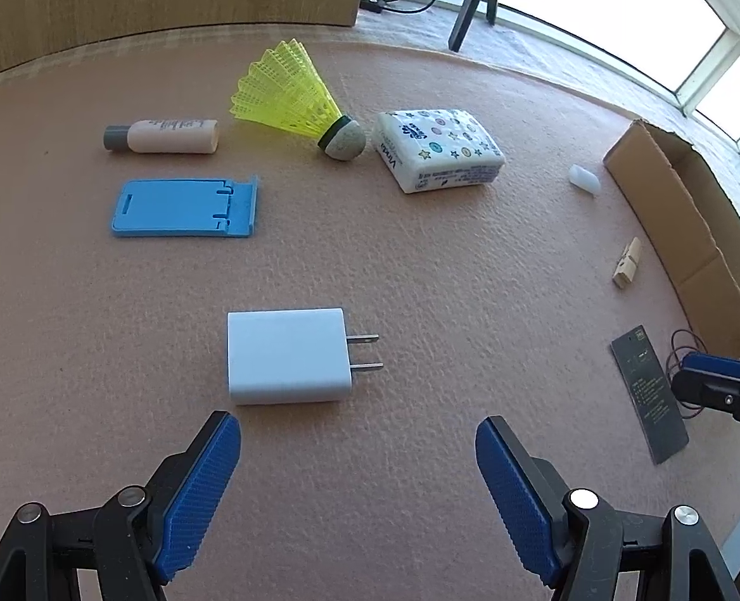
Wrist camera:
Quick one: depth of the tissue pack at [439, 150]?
around 214 mm

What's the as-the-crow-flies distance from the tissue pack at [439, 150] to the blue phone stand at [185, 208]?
around 144 mm

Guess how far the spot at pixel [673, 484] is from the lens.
around 186 mm

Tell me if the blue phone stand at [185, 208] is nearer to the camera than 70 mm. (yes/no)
no

